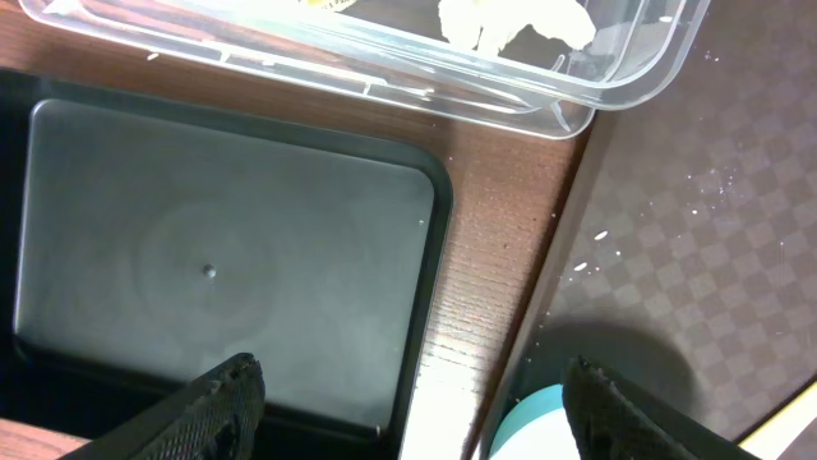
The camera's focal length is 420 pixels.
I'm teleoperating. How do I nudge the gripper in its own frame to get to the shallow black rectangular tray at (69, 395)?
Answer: 0.210 m to the left, 0.129 m down, 0.110 m forward
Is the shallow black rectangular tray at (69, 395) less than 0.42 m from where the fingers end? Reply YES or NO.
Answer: YES
